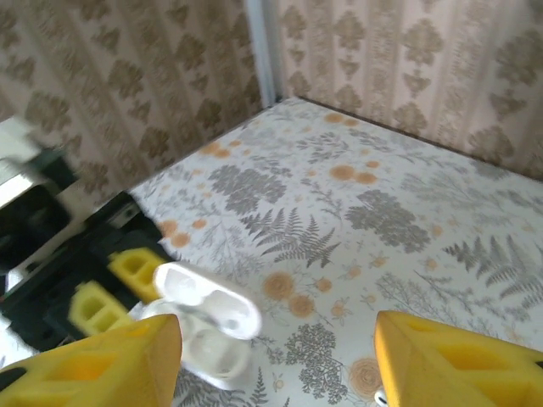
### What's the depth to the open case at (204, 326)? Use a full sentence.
The camera sees the open case at (204, 326) at a depth of 15.5 cm.

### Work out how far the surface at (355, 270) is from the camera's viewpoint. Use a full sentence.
From the lens, the surface at (355, 270) is about 42.3 cm away.

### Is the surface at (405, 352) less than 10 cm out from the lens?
Yep

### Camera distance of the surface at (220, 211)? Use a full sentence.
Seen from the camera, the surface at (220, 211) lies at a depth of 53.9 cm.

